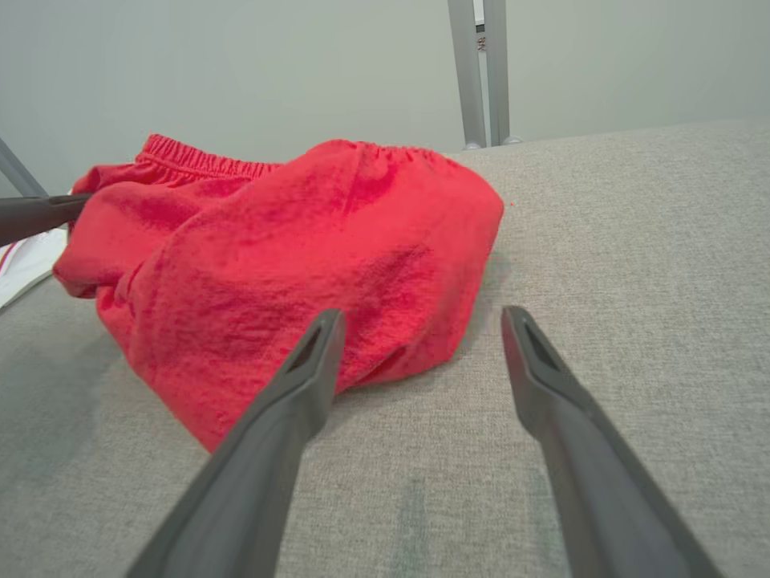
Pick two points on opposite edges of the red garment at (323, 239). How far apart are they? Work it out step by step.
Physical span ≈ 19.2 cm
Edge pixels: (103, 322), (483, 180)
Apparent span = sqrt((483 - 103)^2 + (322 - 180)^2) = 406 px
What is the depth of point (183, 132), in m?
0.747
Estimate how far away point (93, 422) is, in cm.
21.2
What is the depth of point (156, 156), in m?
0.228
